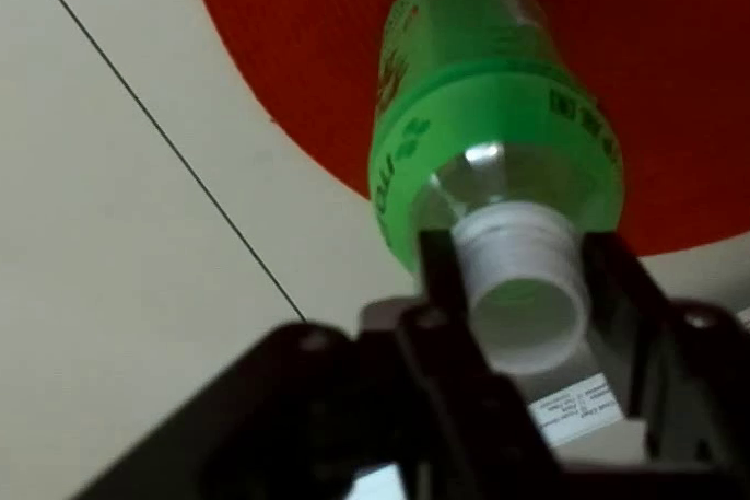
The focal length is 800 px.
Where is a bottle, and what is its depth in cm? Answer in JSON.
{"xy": [495, 151], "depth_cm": 18.2}
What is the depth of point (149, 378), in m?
0.454
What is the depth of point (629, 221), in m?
0.398
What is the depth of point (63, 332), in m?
0.438
